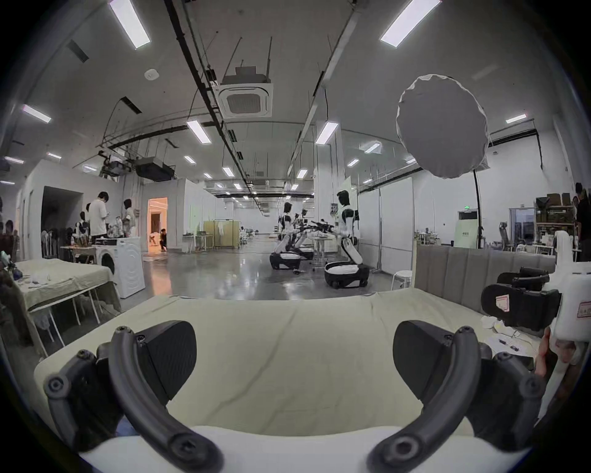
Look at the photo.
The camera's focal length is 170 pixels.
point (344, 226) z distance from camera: 2.65 metres
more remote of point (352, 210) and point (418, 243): Point (352, 210)
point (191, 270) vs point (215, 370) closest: Point (215, 370)
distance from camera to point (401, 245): 2.76 metres
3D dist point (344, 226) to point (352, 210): 0.29 metres
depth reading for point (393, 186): 2.91 metres
